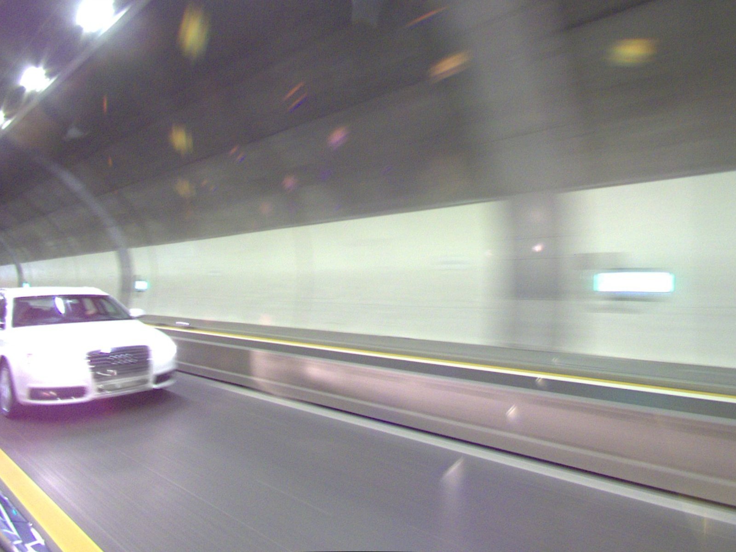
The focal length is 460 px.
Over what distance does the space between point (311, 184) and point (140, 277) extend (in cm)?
1265

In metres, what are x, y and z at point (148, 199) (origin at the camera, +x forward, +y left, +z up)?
(17.99, 8.68, 2.94)

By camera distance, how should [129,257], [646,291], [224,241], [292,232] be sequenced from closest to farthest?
[646,291], [292,232], [224,241], [129,257]

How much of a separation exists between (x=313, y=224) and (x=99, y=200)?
12896 millimetres

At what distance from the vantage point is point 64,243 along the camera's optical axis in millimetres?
26446

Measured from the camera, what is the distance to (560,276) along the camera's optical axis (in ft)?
29.2

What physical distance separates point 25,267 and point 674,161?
39.7m

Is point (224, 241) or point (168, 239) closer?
point (224, 241)

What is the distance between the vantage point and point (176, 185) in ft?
53.0

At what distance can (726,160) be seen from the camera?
7109 mm

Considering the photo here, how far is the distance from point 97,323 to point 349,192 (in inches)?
259

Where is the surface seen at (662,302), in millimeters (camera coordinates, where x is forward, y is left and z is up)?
(7799, -4947, -438)

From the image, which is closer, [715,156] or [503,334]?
[715,156]

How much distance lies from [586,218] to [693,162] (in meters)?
1.80

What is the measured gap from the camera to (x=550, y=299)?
29.5ft

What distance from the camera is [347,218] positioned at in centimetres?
1226

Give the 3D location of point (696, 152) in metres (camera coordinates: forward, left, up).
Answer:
(7.25, -5.13, 1.88)

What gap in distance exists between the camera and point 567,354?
27.3ft

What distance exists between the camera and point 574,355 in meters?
8.28

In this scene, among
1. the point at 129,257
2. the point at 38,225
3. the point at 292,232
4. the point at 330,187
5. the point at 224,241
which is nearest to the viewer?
the point at 330,187

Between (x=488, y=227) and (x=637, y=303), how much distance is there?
3115mm

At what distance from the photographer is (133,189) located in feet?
59.5

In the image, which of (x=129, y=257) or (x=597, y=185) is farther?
(x=129, y=257)
